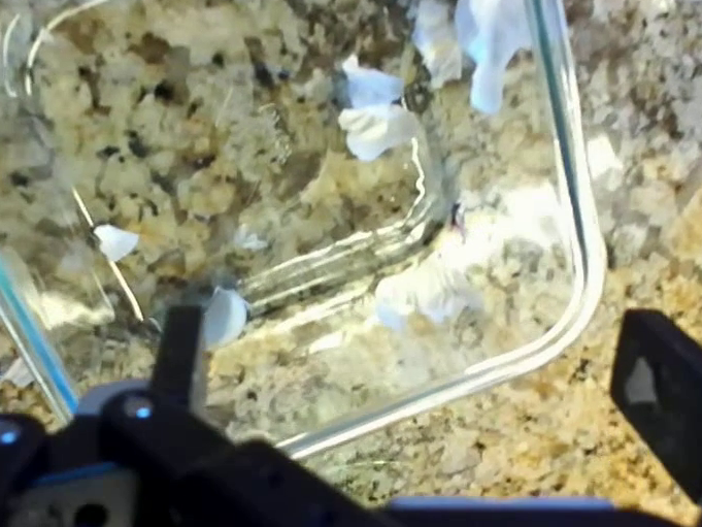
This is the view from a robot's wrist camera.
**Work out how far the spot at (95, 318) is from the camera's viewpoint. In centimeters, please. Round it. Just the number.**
26

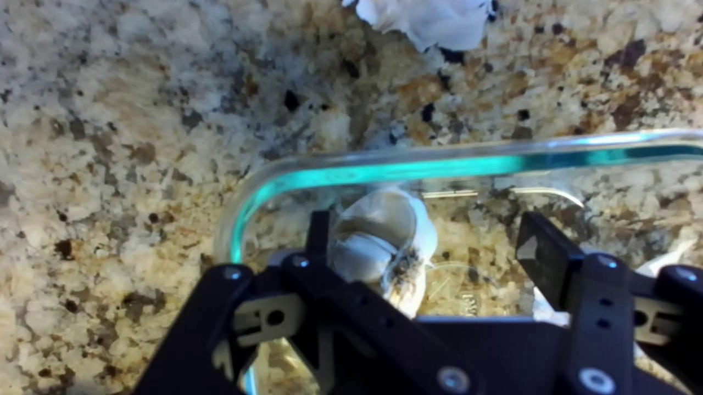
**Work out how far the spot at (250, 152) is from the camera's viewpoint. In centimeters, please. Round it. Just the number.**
18

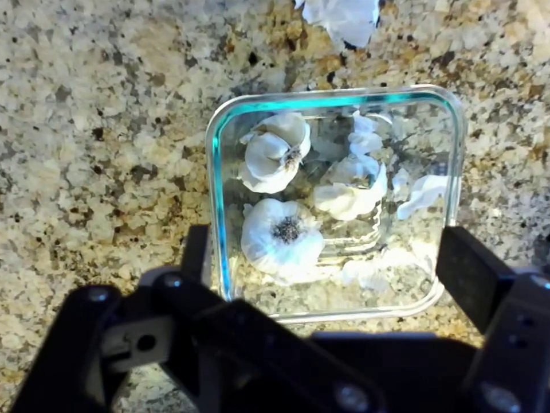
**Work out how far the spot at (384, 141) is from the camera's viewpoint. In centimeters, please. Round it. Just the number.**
33

